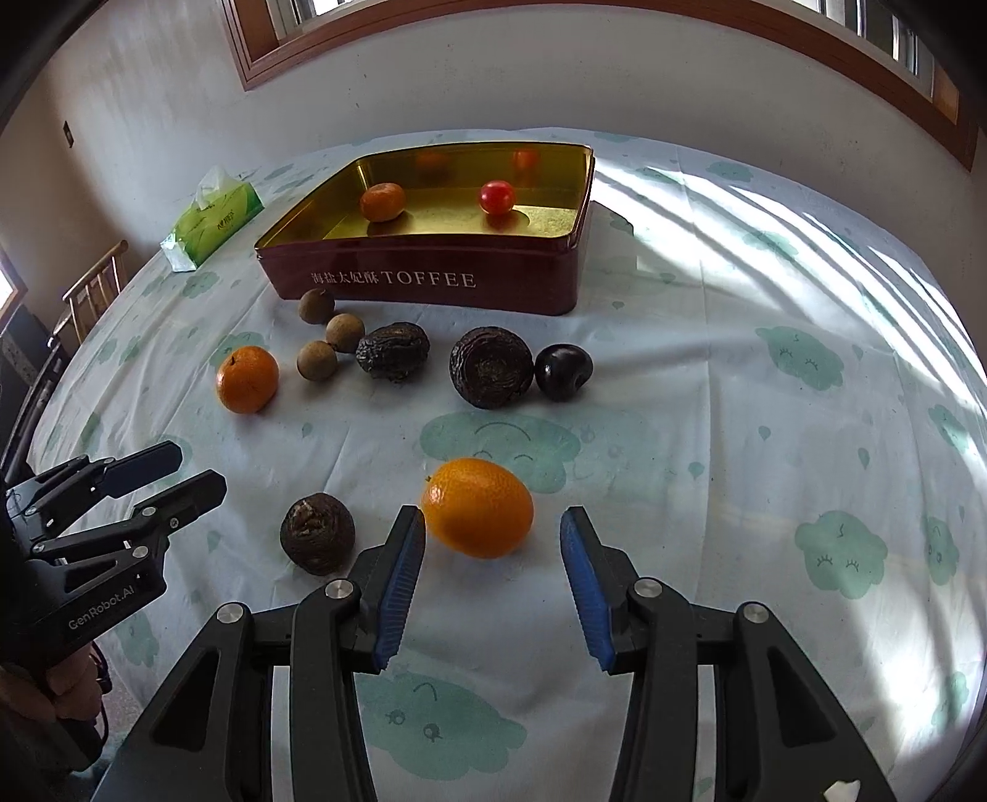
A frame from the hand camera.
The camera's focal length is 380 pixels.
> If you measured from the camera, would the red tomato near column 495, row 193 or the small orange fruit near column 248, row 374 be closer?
The small orange fruit
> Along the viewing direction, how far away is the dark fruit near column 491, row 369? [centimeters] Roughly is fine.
~17 cm
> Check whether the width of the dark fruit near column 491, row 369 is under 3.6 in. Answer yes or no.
Yes
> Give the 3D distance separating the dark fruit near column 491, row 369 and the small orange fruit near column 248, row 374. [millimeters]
~139 mm
